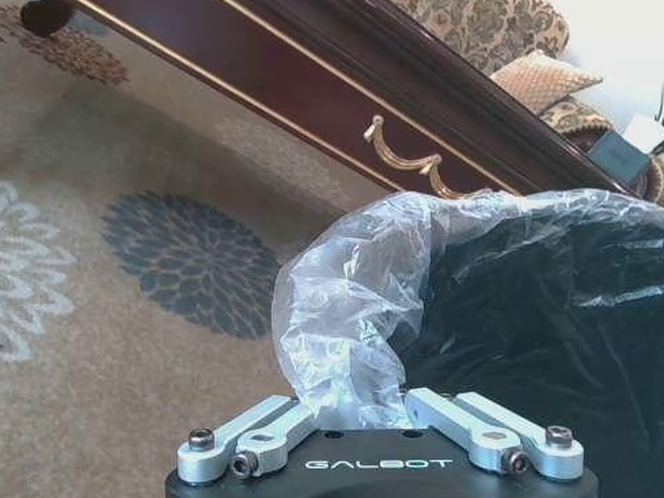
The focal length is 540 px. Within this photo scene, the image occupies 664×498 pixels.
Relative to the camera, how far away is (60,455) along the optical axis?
522mm

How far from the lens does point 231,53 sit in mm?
666

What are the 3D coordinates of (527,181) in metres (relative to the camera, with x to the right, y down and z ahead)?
(0.300, -0.104, 0.822)

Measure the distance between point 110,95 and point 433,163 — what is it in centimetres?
81.2

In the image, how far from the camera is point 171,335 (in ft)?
2.44

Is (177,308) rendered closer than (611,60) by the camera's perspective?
Yes

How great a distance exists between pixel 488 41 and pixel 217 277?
2.03 meters

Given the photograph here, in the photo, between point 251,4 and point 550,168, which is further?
point 550,168

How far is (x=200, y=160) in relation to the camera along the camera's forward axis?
4.046 ft

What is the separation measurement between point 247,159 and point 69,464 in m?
1.00

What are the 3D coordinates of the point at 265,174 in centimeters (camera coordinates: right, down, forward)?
(-17.3, -19.4, 140.0)

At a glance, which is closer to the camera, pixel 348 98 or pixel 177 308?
pixel 348 98

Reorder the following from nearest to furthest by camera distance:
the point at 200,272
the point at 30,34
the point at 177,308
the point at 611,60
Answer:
the point at 177,308 < the point at 200,272 < the point at 30,34 < the point at 611,60

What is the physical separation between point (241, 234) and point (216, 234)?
0.229 ft

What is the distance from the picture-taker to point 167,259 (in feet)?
2.86

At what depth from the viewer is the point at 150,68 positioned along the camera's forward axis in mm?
1501

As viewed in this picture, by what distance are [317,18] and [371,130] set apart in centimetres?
16.6

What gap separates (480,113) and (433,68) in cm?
10.0

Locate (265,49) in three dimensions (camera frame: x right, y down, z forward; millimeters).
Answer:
(-83, -248, 669)

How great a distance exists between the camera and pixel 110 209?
2.898 feet

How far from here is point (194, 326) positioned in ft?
2.58

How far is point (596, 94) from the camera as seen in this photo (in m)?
3.01

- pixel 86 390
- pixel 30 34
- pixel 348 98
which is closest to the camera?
pixel 86 390
